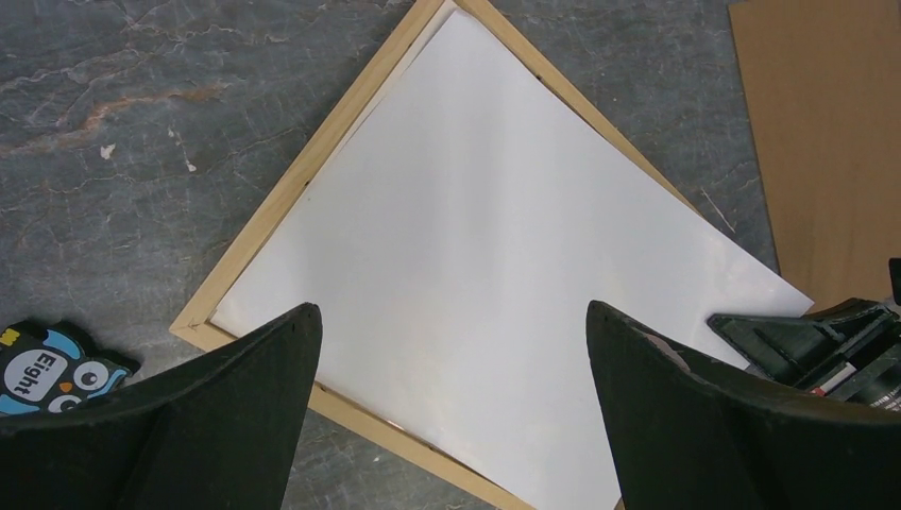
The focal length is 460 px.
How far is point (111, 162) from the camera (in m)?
0.293
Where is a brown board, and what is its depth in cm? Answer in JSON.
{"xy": [817, 47], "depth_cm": 53.6}
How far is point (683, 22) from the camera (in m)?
0.462
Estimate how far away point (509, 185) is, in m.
0.397
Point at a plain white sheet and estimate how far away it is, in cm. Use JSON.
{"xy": [477, 220], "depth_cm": 38.7}
